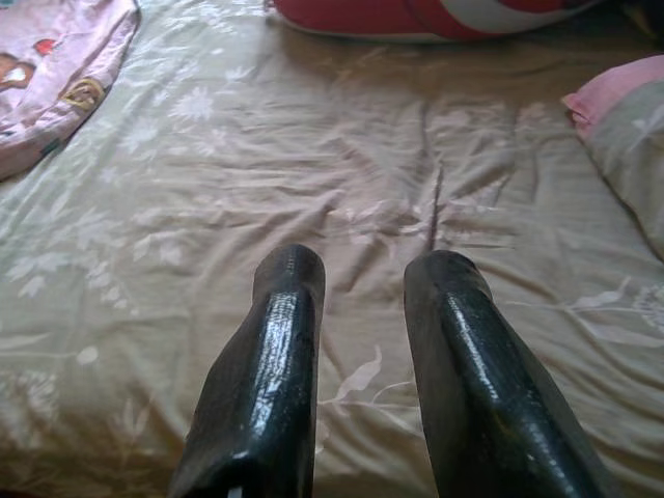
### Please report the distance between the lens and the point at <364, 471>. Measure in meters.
0.391 m

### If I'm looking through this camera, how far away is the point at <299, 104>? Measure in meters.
0.691 m

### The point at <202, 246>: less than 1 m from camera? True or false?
True

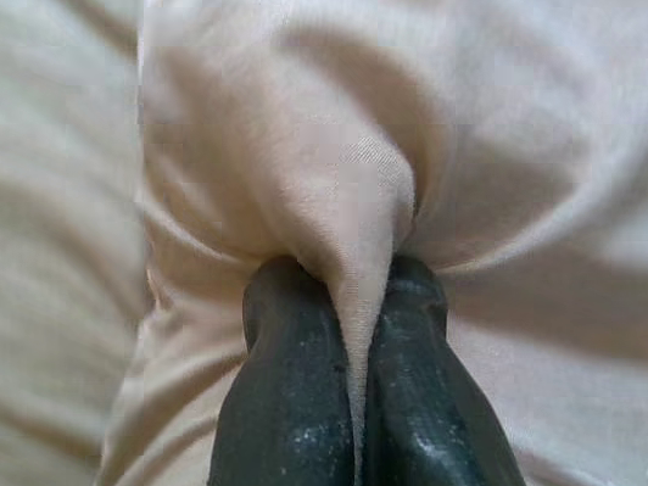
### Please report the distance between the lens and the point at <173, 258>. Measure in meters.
0.126 m

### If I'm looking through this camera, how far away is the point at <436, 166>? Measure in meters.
0.084 m

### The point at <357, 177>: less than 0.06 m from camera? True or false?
False

